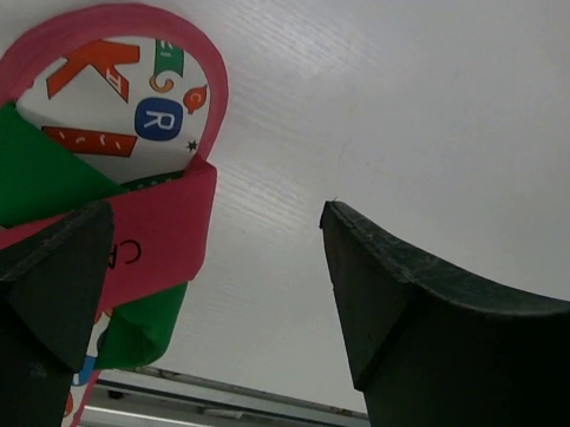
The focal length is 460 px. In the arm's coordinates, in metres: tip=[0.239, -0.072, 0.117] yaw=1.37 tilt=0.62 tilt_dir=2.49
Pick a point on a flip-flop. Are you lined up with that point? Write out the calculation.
Flip-flop: at (125, 112)
Spot straight below the gripper: (173, 142)
Offset right in the image ~ -0.021 m
Offset up in the image ~ 0.016 m
Image right, in the arm's axes = (cos(yaw), sin(yaw)) = (cos(1.37), sin(1.37)) = (0.199, 0.980)
Image up, in the arm's axes = (-sin(yaw), cos(yaw)) = (-0.980, 0.199)
Move = offset right * image right + offset up * image up = -0.021 * (0.199, 0.980) + 0.016 * (-0.980, 0.199) = (-0.020, -0.017) m
Goal = tip + move = (0.239, -0.072) + (-0.020, -0.017) = (0.219, -0.089) m
Distance to move = sqrt((-0.020)**2 + (-0.017)**2) = 0.026 m
Lined up (within 0.02 m)? 0.026 >= 0.02, so no
